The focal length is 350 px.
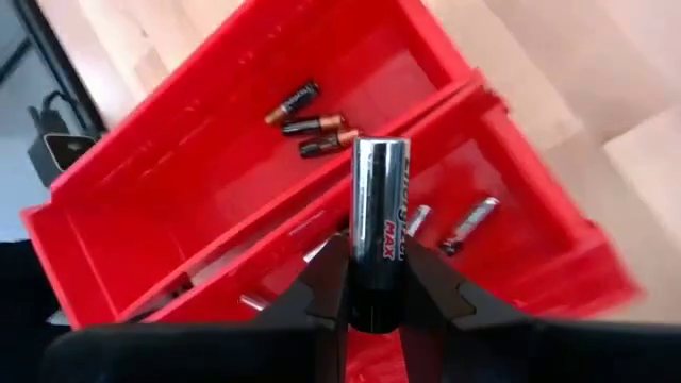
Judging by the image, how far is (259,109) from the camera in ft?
0.875

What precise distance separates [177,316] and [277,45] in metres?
0.176

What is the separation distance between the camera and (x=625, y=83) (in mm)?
213

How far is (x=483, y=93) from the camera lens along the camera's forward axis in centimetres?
16.0

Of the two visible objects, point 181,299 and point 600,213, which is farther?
point 600,213

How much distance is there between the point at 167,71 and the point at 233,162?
11.2 centimetres

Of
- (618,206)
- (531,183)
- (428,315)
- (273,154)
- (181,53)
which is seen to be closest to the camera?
(428,315)

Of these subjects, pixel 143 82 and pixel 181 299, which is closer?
pixel 181 299

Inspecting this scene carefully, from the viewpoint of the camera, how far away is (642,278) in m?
0.214

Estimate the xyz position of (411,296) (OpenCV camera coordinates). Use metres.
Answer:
(0.017, 0.025, 0.082)

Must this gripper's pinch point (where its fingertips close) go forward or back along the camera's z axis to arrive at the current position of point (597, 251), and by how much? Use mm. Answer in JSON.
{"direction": "forward", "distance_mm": 60}

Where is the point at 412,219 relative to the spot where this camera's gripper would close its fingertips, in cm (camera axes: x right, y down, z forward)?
(4.1, 0.2, 13.7)

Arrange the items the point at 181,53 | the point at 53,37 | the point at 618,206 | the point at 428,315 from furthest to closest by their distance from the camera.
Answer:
the point at 53,37, the point at 181,53, the point at 618,206, the point at 428,315

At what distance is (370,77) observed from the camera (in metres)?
0.259

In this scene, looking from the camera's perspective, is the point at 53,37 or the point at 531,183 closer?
the point at 531,183

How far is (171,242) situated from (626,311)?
1.150 ft

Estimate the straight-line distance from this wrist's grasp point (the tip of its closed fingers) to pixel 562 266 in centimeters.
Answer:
12.4

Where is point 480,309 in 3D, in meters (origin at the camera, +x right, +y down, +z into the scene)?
(0.025, 0.021, 0.061)

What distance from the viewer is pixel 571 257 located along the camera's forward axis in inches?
6.96

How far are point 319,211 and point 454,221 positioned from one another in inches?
4.42

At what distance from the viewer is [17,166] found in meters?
1.645

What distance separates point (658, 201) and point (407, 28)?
188 mm

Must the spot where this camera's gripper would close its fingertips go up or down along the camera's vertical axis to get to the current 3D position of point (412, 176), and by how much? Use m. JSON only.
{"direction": "up", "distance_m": 0.029}

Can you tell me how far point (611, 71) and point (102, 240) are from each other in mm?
373

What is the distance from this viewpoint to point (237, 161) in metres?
0.297

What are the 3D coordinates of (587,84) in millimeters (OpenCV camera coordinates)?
(159, -68, 219)

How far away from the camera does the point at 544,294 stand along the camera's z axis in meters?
0.164
